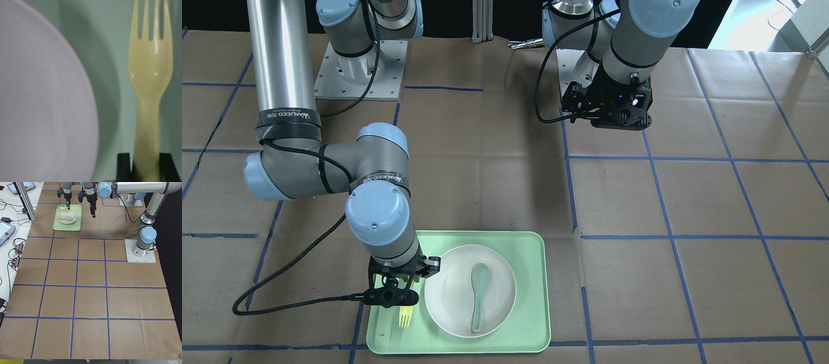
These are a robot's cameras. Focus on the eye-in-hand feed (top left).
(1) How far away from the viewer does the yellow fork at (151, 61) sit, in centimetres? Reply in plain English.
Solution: Looking through the camera, the yellow fork at (151, 61) is about 16.5 centimetres away.
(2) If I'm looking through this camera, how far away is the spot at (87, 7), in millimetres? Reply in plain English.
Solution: The estimated depth of the spot at (87, 7) from the camera is 195 millimetres.
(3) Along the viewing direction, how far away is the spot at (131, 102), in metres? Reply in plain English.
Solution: In this image, the depth of the spot at (131, 102) is roughly 0.204 metres.
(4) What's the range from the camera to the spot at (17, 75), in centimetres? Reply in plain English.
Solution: From where the picture was taken, the spot at (17, 75) is about 20.5 centimetres away.
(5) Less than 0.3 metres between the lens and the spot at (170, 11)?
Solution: Yep
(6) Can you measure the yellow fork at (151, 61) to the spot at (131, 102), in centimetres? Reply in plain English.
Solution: As the crow flies, the yellow fork at (151, 61) to the spot at (131, 102) is 4.8 centimetres.
